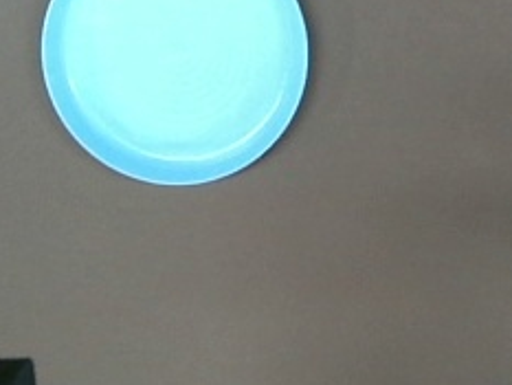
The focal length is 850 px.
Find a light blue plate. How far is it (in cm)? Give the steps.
Location: (174, 40)
Opposite edges: (42, 51), (306, 51)
Apparent size = 306 - 42 = 264 px
Real size ≈ 18.5 cm
Distance from the camera = focal length * real size / apparent size = 850 * 18.5 / 264 = 59.6 cm
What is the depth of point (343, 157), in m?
0.624
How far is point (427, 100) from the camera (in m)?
0.619
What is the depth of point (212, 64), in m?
0.609
